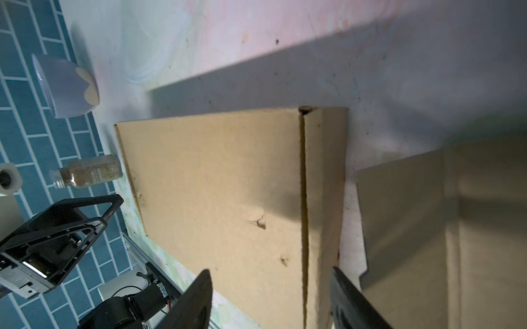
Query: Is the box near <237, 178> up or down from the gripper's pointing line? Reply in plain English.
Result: It's up in the gripper's frame.
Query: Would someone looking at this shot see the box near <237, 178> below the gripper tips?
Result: No.
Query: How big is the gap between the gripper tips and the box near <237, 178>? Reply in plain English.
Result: 5.8 cm in a straight line.
